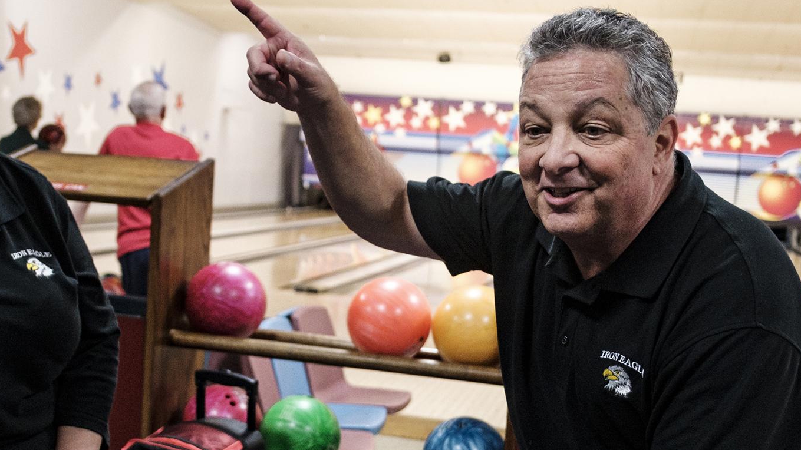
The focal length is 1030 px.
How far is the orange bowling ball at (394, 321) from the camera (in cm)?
254.5
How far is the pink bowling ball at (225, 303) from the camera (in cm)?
259.1
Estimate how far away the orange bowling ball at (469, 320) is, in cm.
242.0
